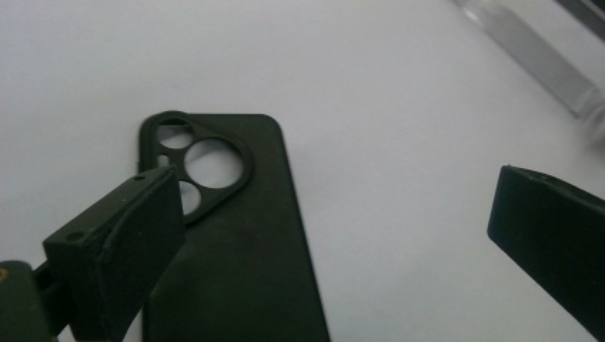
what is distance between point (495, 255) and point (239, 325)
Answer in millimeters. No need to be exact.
173
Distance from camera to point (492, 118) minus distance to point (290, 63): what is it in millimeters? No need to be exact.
49
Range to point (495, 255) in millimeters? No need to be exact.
206
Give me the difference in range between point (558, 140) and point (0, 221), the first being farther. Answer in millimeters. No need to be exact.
162
